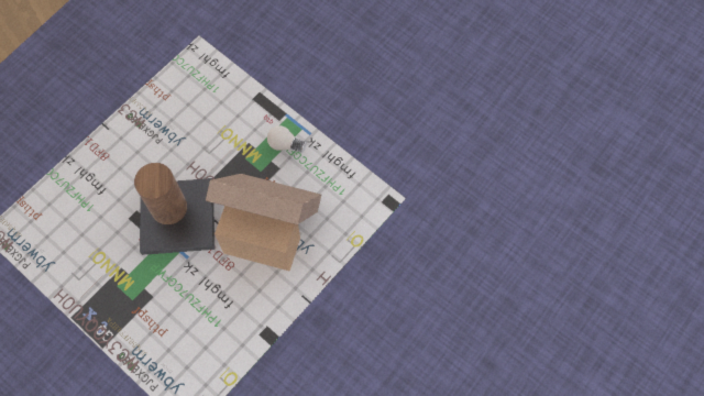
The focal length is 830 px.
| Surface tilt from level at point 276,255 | 89° |
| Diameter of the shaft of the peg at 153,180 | 0.034m |
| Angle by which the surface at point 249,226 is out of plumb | 90° |
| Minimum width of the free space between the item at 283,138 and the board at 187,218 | 0.063m |
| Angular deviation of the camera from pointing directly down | 22° |
